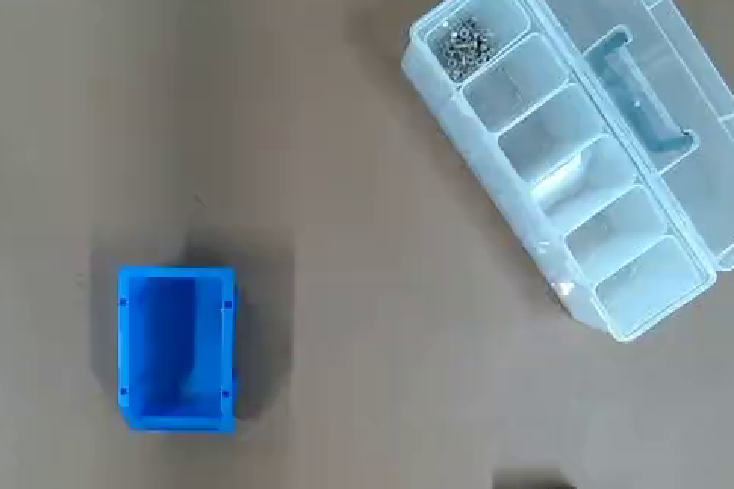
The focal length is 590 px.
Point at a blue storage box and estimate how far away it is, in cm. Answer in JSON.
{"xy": [174, 345], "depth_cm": 65.1}
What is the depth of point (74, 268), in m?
0.65
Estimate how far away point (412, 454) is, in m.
0.66
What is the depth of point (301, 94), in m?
0.62
